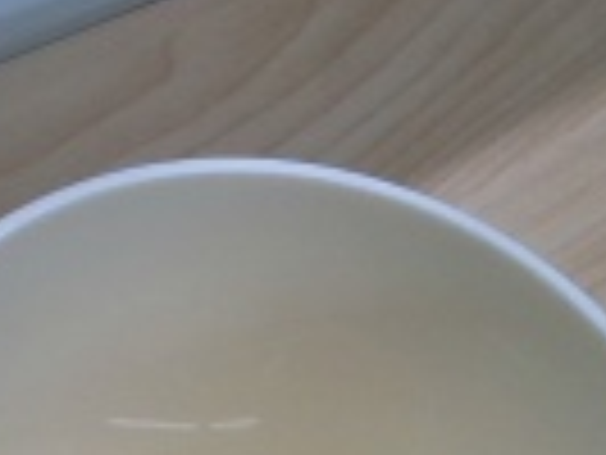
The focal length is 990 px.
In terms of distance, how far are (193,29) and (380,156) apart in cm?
6.3

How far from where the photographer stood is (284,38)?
27.1 cm

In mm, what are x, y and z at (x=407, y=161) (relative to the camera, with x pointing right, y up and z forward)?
(25, 16, 249)

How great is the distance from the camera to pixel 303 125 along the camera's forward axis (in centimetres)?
25.1

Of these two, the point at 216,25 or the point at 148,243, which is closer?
the point at 148,243

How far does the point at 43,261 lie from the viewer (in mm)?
97

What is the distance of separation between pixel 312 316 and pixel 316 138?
138mm

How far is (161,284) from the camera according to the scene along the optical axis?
108mm

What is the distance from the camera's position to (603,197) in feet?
0.827

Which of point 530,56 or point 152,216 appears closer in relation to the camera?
point 152,216

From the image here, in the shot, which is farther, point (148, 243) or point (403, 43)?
point (403, 43)

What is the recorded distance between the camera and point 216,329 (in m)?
0.114

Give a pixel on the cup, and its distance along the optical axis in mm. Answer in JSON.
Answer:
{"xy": [280, 429], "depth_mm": 123}

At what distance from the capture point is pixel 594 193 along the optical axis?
0.253 meters

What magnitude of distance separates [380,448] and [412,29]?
18.2 cm

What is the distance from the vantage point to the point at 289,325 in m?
0.115

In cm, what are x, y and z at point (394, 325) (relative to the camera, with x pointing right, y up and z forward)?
(1.0, -1.1, 11.2)

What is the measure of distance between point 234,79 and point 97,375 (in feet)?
0.518
